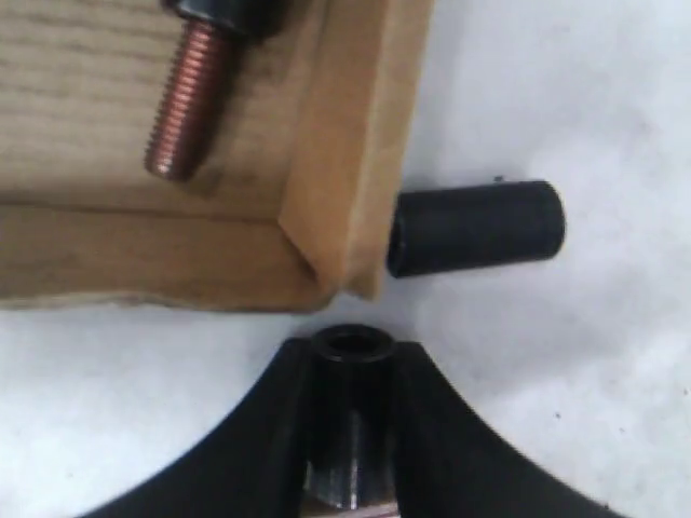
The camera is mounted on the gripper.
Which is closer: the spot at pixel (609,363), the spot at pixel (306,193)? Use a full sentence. When the spot at pixel (609,363) and the spot at pixel (306,193) are compared by distance to the camera, the closer is the spot at pixel (306,193).
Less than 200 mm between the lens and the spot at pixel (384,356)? Yes
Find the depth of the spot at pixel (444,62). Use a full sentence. From where the picture was taken, the spot at pixel (444,62) is about 109 mm away.
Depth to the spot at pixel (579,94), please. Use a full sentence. From the lens, the spot at pixel (579,94) is about 116 mm away.
